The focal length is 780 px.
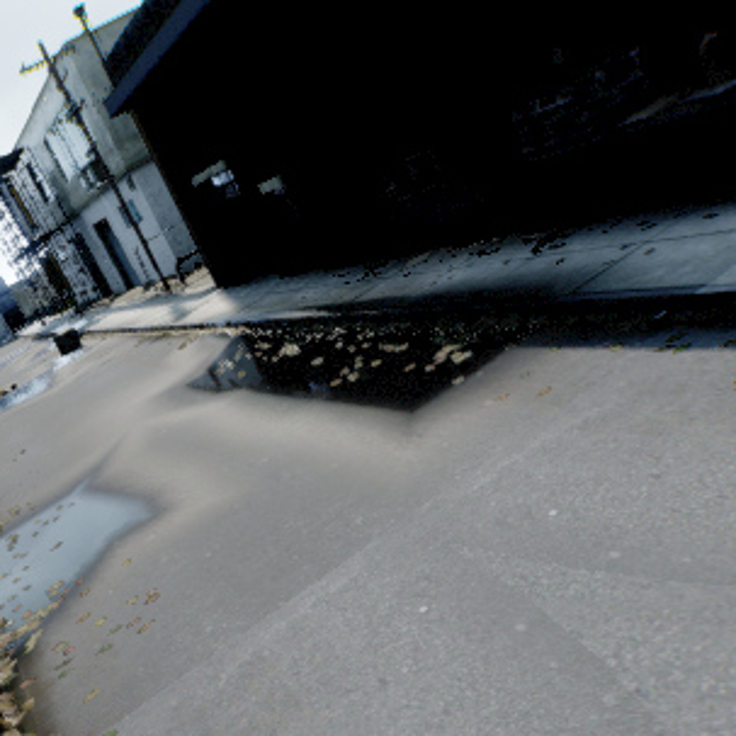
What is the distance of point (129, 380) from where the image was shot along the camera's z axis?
1909 centimetres

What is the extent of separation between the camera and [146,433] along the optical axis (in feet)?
44.0

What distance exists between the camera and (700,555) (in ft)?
16.2

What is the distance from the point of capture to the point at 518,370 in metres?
8.90

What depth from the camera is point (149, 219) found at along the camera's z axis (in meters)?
35.0

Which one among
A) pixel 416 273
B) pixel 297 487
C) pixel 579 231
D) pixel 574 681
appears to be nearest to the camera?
pixel 574 681

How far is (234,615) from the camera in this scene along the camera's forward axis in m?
6.33

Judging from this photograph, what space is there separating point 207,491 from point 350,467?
2.17 m

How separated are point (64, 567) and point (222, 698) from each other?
4663mm

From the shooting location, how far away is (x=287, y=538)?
24.0 feet

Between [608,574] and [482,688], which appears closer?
[482,688]

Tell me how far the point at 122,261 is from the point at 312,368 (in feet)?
110

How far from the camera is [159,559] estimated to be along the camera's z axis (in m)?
8.06

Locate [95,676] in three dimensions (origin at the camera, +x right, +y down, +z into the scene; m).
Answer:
(-2.40, 2.71, 6.25)

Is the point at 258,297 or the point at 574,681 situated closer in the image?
the point at 574,681

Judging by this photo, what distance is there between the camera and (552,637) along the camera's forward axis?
468 centimetres

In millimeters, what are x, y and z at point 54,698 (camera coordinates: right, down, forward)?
(-2763, 2901, 6160)

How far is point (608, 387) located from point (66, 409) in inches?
609

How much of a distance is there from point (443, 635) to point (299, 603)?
1486 mm

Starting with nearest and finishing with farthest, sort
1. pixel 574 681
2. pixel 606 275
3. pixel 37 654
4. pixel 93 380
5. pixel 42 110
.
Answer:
pixel 574 681, pixel 37 654, pixel 606 275, pixel 93 380, pixel 42 110

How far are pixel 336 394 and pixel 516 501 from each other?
4.82 metres

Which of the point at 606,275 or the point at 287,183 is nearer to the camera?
the point at 606,275

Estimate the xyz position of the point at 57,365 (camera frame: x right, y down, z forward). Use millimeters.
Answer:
(-12176, -114, 29339)
